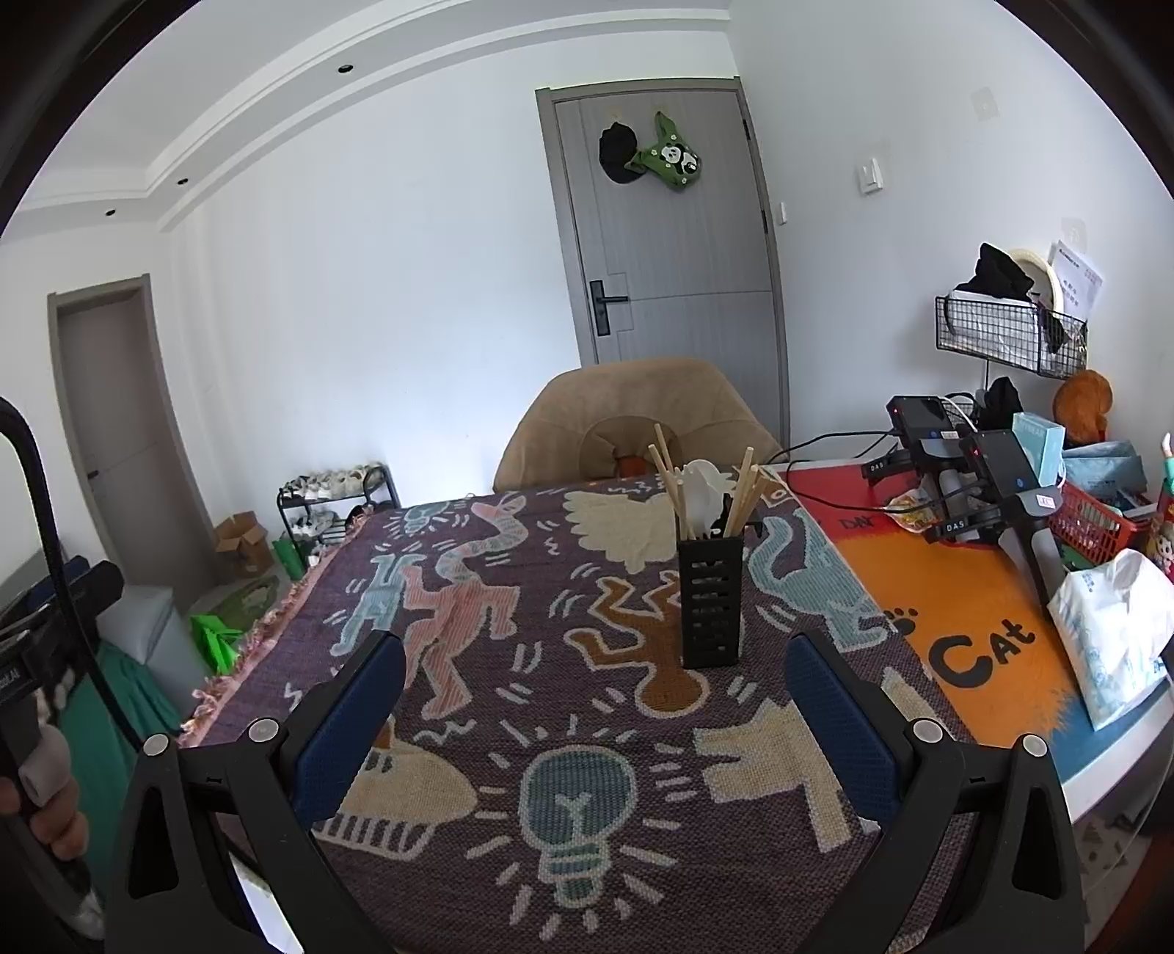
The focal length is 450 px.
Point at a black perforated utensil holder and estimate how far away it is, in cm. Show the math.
Location: (711, 564)
Endpoints: (680, 603), (740, 600)
Size in the image = sqrt((740 - 680)^2 + (603 - 600)^2) = 60 px
Actual size: about 4.4 cm
Distance from the camera = focal length * actual size / size in the image = 450 * 4.4 / 60 = 33.0 cm
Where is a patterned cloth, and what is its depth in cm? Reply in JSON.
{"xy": [556, 787], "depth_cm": 26.3}
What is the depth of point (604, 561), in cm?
52.1
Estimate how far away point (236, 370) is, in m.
1.84
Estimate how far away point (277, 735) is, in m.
0.06
